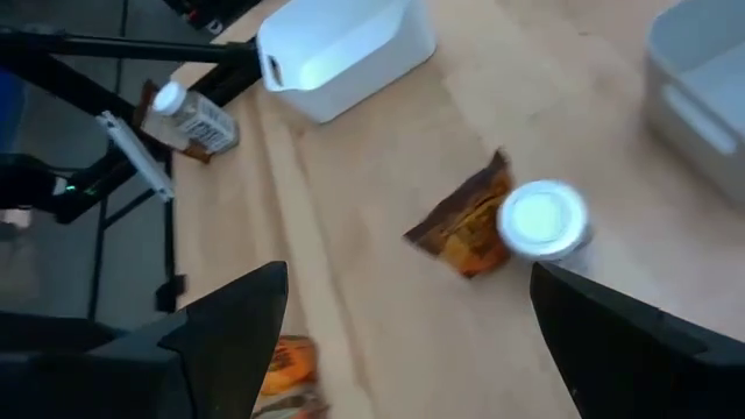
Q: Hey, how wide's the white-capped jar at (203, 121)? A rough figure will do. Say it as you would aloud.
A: Two inches
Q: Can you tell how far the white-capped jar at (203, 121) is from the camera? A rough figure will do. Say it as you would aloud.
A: Nineteen inches
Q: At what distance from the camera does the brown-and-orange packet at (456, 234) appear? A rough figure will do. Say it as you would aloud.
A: Ten inches
